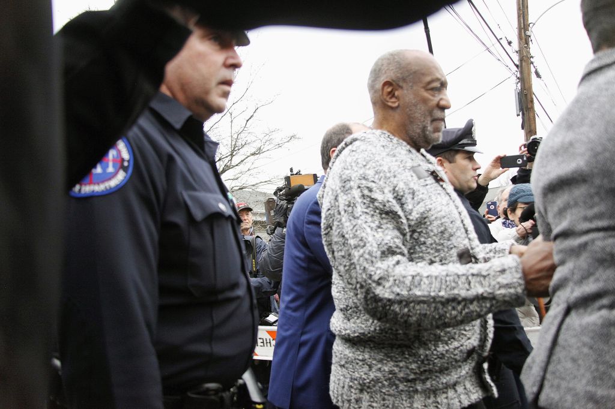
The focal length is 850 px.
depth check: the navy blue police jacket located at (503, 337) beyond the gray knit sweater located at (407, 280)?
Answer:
Yep.
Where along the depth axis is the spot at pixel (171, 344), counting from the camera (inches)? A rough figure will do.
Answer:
Approximately 75in.
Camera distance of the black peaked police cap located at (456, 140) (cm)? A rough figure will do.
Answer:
Maybe 358cm.
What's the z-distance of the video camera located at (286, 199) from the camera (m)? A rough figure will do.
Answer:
Depth: 4.68m.
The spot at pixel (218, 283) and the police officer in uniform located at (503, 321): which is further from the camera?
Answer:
That would be the police officer in uniform located at (503, 321).
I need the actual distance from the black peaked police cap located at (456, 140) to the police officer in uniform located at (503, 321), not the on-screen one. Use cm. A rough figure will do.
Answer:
About 106cm, straight-line.
